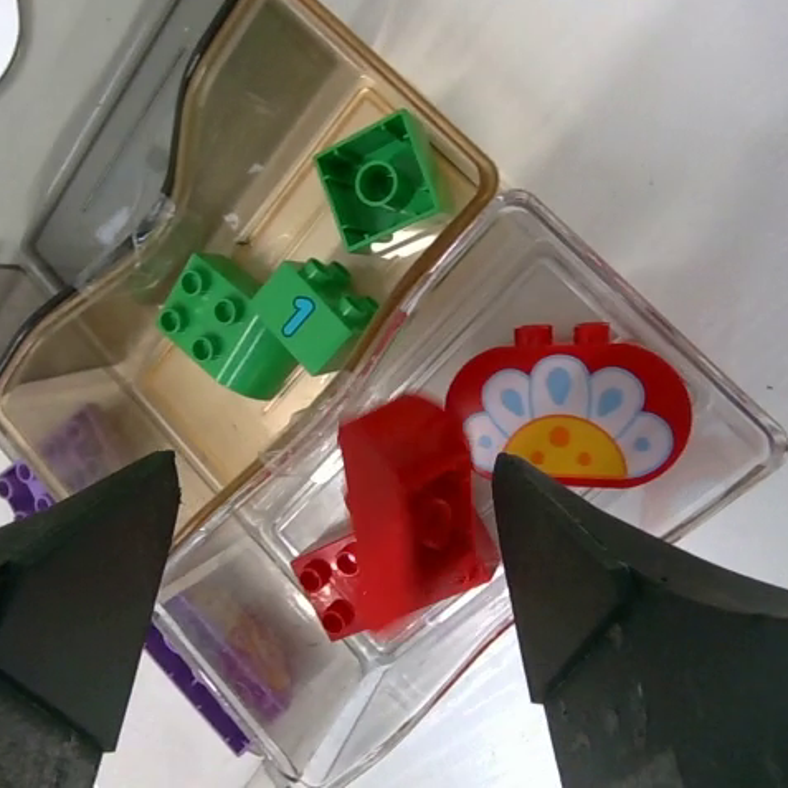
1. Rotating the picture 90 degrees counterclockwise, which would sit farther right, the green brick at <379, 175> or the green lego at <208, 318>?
the green lego
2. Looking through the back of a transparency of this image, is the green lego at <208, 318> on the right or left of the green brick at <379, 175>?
right
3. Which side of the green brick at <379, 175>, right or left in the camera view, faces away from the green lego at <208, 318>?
right
